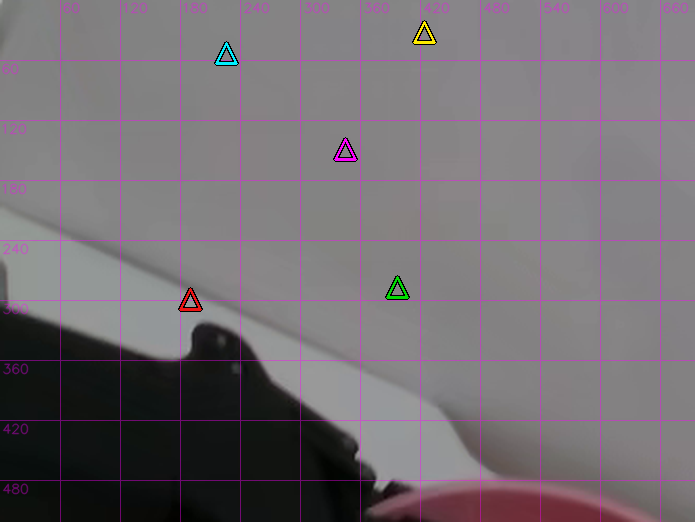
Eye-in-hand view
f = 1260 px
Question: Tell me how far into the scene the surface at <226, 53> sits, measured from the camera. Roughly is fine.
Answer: Roughly 593 millimeters.

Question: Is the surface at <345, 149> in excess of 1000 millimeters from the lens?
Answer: No.

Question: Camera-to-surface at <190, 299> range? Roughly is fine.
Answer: Roughly 711 millimeters.

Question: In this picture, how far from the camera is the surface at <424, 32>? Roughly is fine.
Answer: Roughly 518 millimeters.

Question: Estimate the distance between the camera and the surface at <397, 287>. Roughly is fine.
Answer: Roughly 616 millimeters.

